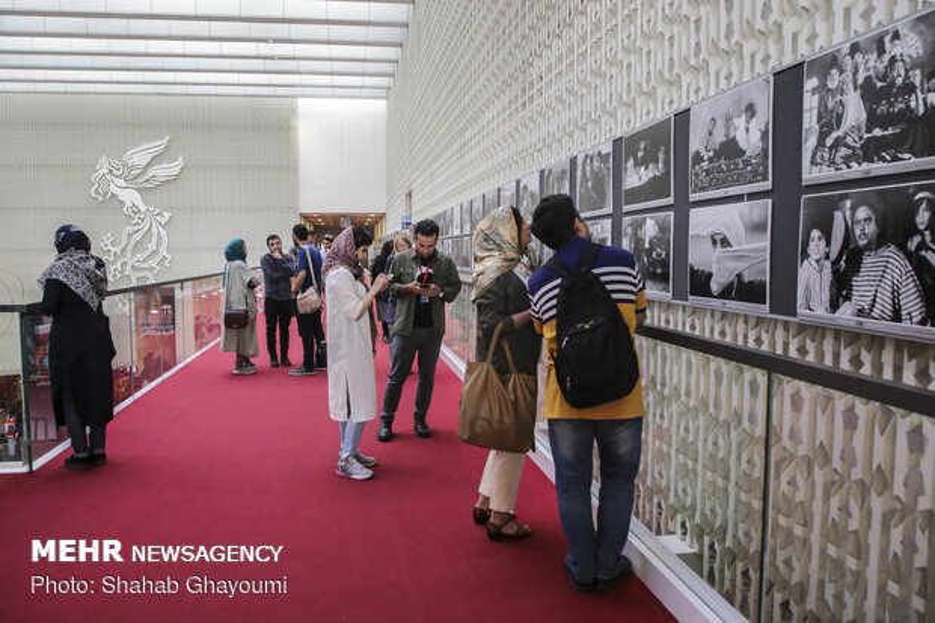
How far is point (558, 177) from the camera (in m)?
4.738
